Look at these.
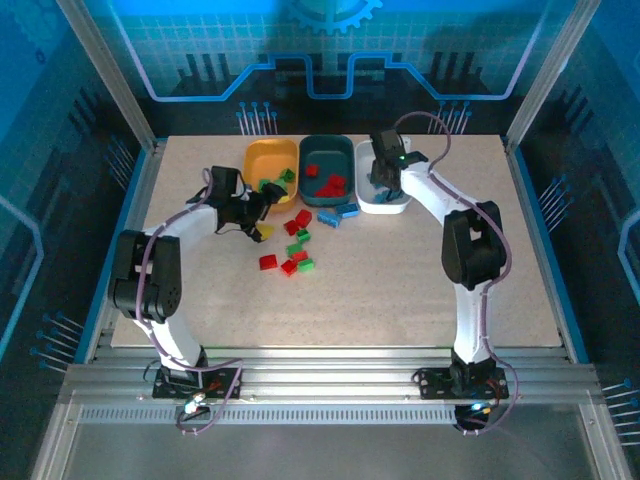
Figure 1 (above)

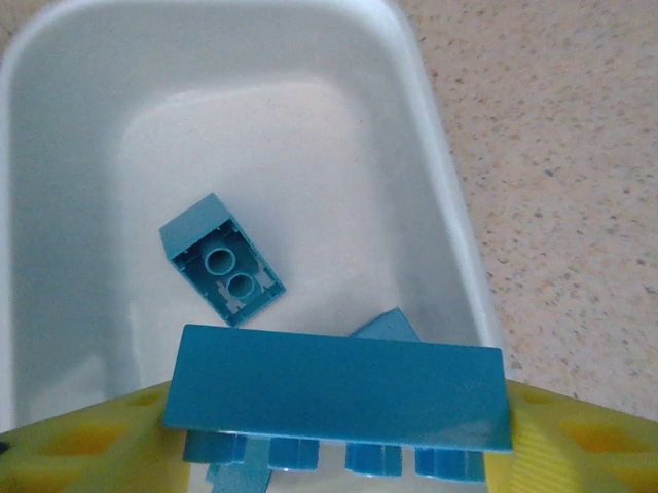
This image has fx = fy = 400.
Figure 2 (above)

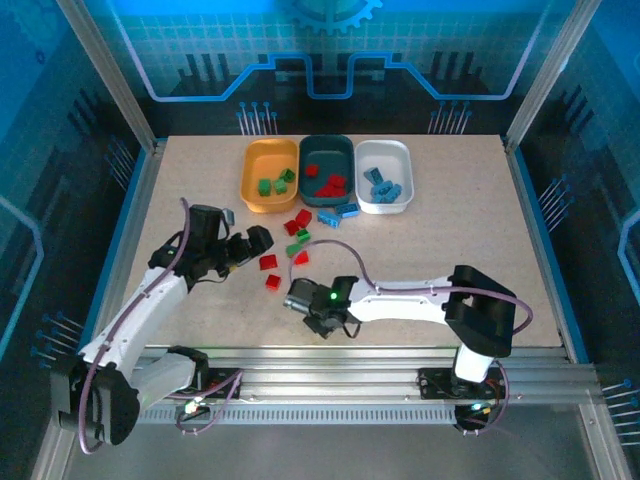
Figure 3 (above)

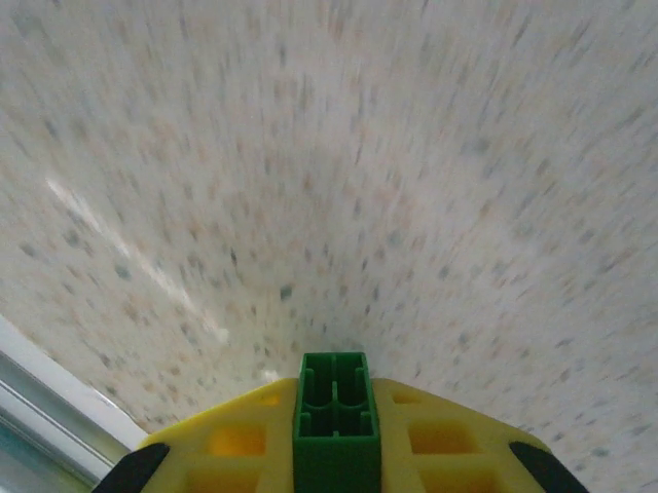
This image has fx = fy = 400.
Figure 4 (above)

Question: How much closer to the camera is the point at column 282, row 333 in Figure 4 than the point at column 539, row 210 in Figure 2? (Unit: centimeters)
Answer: 9.4 centimeters.

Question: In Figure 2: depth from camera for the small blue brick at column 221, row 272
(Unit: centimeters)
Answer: 17.5 centimeters.

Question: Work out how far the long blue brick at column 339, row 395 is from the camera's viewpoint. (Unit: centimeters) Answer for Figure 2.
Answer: 7.3 centimeters.

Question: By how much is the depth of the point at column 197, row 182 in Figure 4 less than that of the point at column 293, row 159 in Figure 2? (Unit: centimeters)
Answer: 9.8 centimeters.

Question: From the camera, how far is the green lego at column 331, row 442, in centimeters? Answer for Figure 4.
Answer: 6.6 centimeters.

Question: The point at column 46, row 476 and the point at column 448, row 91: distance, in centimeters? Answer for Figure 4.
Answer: 17.8 centimeters.

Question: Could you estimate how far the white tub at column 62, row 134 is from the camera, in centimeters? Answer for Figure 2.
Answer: 17.6 centimeters.

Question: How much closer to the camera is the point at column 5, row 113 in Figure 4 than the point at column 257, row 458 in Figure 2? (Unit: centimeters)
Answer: 4.6 centimeters.

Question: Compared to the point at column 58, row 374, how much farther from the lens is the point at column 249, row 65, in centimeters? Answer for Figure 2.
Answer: 6.0 centimeters.

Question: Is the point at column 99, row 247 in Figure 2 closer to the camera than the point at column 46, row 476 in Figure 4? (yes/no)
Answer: No.

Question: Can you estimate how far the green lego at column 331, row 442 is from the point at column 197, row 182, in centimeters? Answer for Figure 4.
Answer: 8.0 centimeters.

